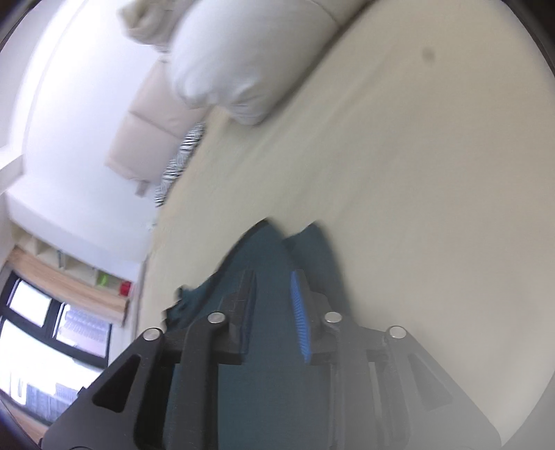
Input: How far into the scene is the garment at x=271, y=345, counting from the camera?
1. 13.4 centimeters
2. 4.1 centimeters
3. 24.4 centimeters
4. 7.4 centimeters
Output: 1.
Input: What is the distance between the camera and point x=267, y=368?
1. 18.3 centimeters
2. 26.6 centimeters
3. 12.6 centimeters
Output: 3.
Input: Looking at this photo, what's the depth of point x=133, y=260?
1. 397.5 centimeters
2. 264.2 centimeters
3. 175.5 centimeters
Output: 3.
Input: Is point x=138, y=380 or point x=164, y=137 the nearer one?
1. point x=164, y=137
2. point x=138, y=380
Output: 2.
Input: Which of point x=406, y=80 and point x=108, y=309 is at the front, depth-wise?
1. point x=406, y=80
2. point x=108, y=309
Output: 1.
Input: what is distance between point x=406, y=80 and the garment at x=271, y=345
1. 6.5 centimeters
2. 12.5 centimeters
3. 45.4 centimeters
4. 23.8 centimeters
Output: 4.
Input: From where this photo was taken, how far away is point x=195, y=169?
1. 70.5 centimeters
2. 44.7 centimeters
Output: 1.
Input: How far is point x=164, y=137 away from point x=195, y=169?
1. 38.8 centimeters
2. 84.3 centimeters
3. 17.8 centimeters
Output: 2.
